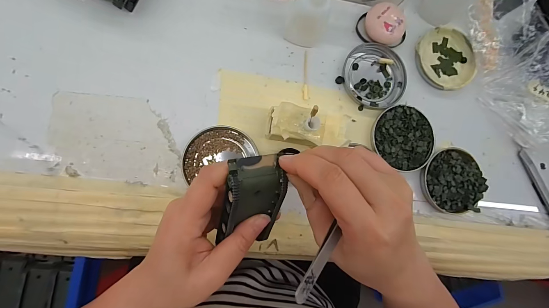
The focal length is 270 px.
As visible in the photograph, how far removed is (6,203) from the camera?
0.246 m

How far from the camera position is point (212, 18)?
0.302 metres

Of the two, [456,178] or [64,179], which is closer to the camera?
[64,179]

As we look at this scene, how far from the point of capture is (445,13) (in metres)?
0.328

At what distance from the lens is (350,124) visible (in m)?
0.313

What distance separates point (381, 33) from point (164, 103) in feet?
0.855

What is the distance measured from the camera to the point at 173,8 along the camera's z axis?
29.6 centimetres

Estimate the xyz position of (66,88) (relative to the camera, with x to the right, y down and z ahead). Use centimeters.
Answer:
(-21.3, -6.7, 27.1)

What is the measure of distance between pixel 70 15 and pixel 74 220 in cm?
21.2

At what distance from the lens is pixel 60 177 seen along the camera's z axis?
0.262 metres

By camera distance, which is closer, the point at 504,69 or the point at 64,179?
the point at 64,179

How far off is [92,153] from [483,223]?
45.4 centimetres

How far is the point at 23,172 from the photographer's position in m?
0.257

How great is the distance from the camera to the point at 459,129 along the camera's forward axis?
371 millimetres

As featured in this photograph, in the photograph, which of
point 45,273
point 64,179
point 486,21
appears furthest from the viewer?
point 45,273

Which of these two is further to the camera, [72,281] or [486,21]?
[72,281]

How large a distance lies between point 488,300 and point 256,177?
112.3 cm

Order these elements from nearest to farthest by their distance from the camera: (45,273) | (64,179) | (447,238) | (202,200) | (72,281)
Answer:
1. (202,200)
2. (64,179)
3. (447,238)
4. (72,281)
5. (45,273)

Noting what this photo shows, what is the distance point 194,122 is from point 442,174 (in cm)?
29.7

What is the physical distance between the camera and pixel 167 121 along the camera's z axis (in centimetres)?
28.3

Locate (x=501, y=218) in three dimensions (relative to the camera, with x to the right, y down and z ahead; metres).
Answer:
(0.288, 0.083, 0.336)

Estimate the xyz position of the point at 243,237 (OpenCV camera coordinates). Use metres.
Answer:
(-0.024, 0.064, 0.202)

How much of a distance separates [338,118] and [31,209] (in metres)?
0.311
